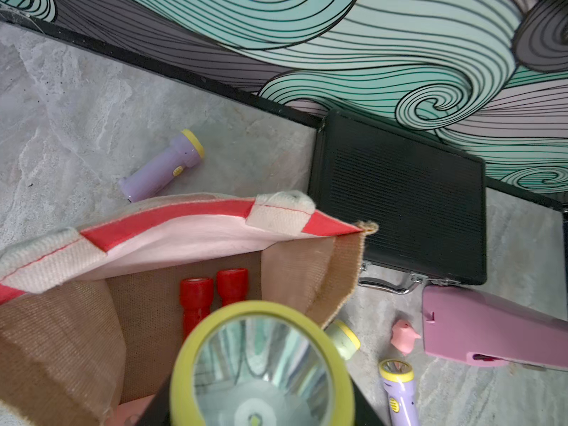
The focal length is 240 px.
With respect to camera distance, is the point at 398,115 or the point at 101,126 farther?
the point at 398,115

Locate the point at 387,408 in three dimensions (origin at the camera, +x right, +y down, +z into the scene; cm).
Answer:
(16.1, 29.1, 39.5)

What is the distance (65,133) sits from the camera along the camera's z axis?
0.312m

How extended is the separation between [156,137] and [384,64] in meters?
0.353

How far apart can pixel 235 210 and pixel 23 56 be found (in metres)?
0.442

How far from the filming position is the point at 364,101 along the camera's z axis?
0.437 metres

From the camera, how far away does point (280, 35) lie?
13.75 inches

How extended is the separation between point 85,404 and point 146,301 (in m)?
0.179

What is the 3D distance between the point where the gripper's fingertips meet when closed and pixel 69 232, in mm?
103

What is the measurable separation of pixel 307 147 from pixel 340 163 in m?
0.081

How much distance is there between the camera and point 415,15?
0.307m

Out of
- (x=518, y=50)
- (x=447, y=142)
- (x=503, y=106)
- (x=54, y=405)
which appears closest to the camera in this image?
(x=54, y=405)

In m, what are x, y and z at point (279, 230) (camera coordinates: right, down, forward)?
(-0.004, 0.012, 0.168)

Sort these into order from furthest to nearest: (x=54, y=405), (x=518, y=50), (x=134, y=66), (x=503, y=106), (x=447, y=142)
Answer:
(x=447, y=142), (x=503, y=106), (x=134, y=66), (x=518, y=50), (x=54, y=405)

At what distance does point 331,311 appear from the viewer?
151 mm

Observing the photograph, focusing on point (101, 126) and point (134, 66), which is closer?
point (101, 126)

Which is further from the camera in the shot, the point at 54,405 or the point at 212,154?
the point at 212,154

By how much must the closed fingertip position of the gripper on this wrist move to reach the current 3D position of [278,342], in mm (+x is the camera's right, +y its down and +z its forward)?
(9, -11, -13)

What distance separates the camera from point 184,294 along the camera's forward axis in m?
0.287

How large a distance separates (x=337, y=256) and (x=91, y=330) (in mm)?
216

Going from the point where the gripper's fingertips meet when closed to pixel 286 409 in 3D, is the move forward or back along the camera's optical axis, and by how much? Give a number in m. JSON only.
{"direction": "back", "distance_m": 0.033}

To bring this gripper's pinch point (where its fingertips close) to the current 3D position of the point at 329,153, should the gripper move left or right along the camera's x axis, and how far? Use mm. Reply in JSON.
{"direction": "right", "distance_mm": 78}

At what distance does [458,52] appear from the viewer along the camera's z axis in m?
0.339

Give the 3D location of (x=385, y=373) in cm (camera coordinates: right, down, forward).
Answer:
(15.1, 22.8, 37.7)

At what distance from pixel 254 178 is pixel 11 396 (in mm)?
336

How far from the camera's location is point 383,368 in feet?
1.261

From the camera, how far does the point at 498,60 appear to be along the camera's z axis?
341 mm
